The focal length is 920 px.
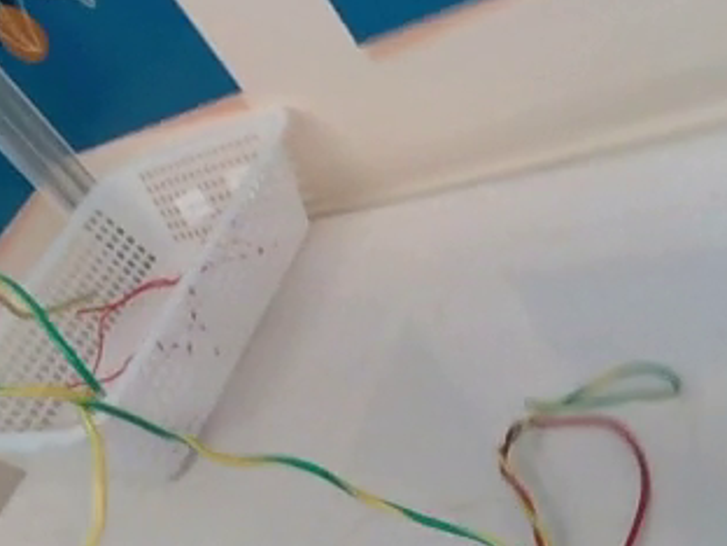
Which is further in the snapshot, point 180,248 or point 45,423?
point 180,248

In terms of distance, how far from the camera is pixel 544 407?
20.82 inches

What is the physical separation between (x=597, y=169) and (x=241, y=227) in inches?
10.03

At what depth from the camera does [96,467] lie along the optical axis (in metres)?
0.73

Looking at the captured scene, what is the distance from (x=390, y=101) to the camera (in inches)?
29.00

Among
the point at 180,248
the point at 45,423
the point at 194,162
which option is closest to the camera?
the point at 45,423

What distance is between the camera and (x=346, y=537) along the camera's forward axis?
532 millimetres

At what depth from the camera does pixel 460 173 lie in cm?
76.0

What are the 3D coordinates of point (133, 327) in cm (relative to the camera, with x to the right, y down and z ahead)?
(-21.5, 5.1, 83.9)

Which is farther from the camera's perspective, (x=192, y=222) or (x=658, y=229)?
(x=192, y=222)

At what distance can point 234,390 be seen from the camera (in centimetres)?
70.2

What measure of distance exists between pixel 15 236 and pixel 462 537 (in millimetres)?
609

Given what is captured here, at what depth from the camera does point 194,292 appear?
2.128 feet

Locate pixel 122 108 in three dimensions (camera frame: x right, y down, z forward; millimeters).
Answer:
(-228, -155, 857)

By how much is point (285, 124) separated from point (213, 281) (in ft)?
0.51

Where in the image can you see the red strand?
(639, 514)

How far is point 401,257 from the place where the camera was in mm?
713

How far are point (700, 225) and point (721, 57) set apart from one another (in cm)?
11.8
